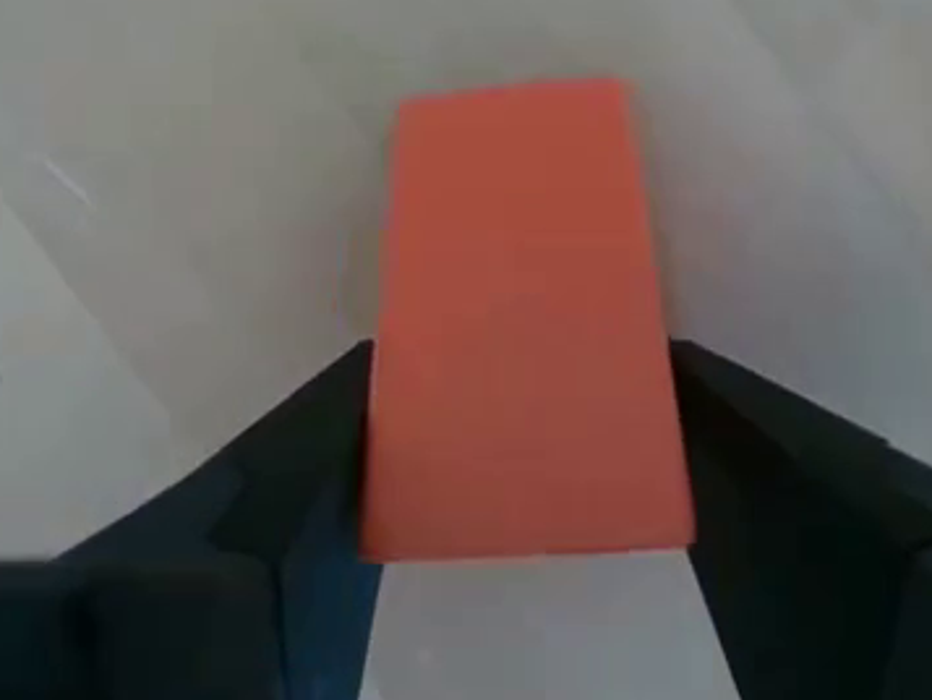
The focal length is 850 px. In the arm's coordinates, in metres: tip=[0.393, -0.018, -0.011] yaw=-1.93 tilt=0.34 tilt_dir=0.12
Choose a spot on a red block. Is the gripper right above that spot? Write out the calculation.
Red block: pixel (531, 296)
Where the gripper would land: (546, 381)
Error right in the picture ≈ 0.000 m
Error up in the picture ≈ 0.013 m
Picture right, in the arm's axes = (cos(yaw), sin(yaw)) = (cos(-1.93), sin(-1.93)) = (-0.352, -0.936)
Picture up, in the arm's axes = (-sin(yaw), cos(yaw)) = (0.936, -0.352)
Move = error right · picture right + error up · picture up = 0.000 · (-0.352, -0.936) + 0.013 · (0.936, -0.352) = (0.012, -0.005) m
Target = tip + move = (0.393, -0.018) + (0.012, -0.005) = (0.405, -0.023) m
Distance to move = √(0.012² + (-0.005)²) = 0.013 m
Lined up (within 0.02 m)? 0.013 < 0.02, so yes
